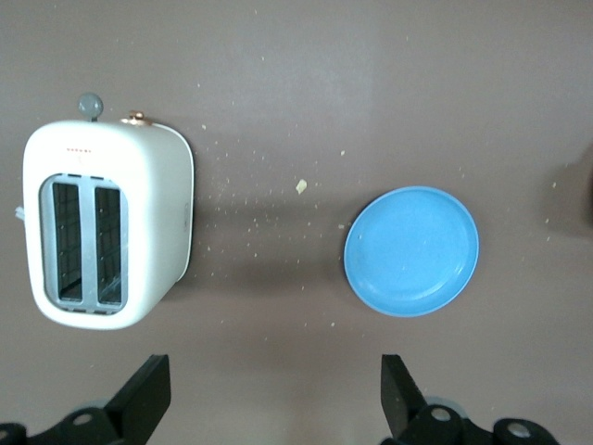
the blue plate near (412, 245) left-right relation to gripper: right
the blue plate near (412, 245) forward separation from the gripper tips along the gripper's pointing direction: 38 cm
